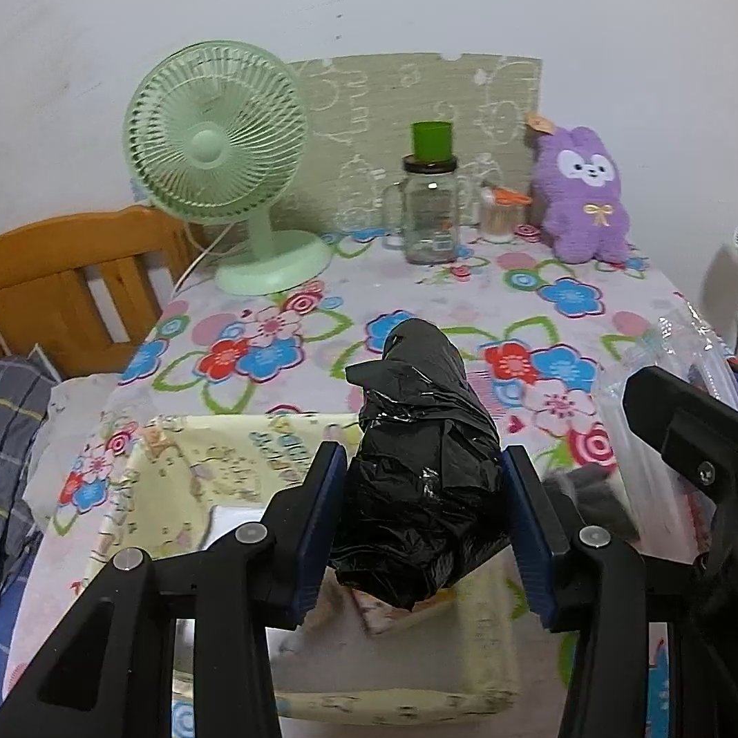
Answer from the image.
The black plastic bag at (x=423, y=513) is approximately 1.6 inches in width.
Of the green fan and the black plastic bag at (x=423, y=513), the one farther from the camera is the green fan.
